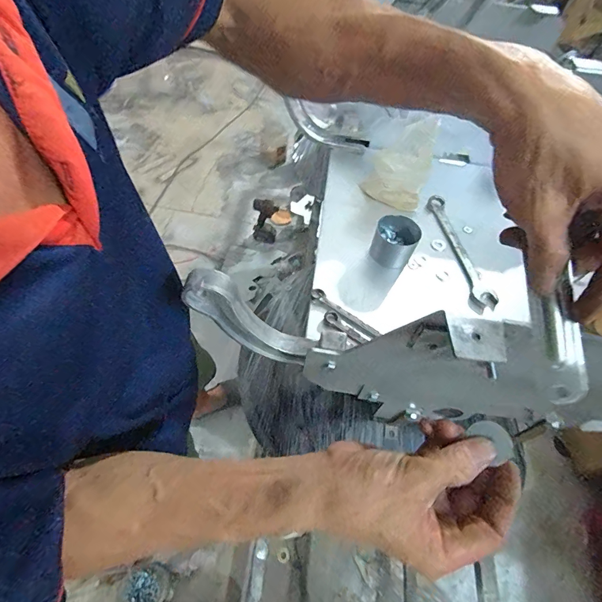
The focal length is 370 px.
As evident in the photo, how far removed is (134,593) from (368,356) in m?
1.164

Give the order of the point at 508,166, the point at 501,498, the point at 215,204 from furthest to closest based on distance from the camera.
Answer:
the point at 215,204, the point at 501,498, the point at 508,166

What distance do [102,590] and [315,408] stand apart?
87.0cm

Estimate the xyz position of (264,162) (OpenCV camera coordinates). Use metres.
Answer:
(-0.232, -0.902, 2.385)

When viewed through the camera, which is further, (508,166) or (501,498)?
(501,498)

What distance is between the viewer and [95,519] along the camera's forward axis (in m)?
0.268

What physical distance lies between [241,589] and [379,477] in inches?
49.97

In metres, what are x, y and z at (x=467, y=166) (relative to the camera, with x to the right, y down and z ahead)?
(0.332, -0.267, 0.726)

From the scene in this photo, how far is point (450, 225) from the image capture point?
612 mm

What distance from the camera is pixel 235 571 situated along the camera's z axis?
121.4cm

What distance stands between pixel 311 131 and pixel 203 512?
650 mm

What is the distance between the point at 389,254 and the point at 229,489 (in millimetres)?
386

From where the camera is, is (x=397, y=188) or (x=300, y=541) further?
(x=300, y=541)

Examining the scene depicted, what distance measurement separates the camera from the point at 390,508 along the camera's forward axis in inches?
8.86

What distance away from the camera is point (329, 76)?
0.876 feet

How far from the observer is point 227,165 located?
7.861 feet

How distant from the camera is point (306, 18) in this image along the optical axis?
262 mm

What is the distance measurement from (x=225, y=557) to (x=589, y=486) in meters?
1.253

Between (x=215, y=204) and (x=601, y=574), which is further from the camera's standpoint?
(x=215, y=204)

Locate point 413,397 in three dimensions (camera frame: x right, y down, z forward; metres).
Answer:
(0.140, 0.120, 0.459)

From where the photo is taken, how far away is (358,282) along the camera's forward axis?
1.769ft

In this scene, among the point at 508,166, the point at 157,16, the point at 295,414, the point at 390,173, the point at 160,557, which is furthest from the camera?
the point at 160,557

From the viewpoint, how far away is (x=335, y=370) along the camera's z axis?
1.319 feet
